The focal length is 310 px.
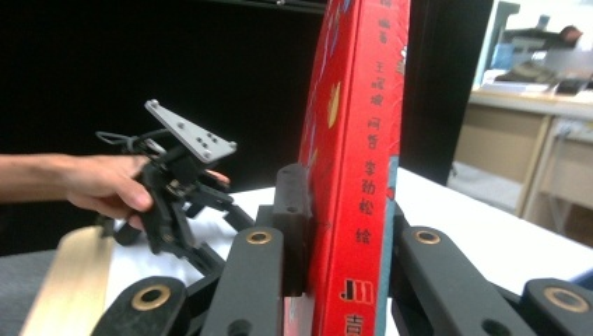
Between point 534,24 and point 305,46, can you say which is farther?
point 534,24

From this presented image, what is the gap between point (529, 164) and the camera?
1.381 metres

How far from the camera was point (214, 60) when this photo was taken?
1093 mm

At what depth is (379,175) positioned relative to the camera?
62 millimetres

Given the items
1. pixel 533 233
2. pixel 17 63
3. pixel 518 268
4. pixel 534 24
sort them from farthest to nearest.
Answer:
pixel 534 24, pixel 17 63, pixel 533 233, pixel 518 268

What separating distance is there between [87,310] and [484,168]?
177.9cm

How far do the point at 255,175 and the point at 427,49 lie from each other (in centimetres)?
91.6

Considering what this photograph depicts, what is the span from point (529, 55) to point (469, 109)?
2504 mm

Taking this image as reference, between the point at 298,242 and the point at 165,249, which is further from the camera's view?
the point at 165,249

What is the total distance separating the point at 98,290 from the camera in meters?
0.295

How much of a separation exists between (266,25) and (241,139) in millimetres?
440

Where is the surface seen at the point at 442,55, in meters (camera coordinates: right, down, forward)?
(0.624, -0.481, 1.288)

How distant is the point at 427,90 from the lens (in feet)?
4.424

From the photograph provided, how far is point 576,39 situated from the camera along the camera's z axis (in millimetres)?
2889

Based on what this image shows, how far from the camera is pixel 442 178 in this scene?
1.411 m

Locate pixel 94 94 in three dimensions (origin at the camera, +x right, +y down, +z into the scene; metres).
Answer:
(-0.642, -0.235, 0.961)

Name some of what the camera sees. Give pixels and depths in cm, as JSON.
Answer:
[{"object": "red book", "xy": [353, 160], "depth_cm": 6.2}]

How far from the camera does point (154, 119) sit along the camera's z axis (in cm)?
105.2
